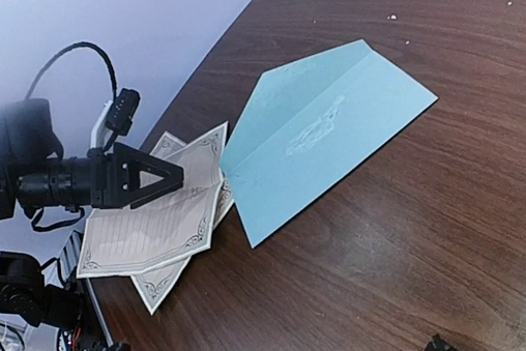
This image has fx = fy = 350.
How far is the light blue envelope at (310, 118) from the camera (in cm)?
38.0
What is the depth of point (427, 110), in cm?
28.4
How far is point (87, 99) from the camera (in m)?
0.566
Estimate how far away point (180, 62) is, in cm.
65.5
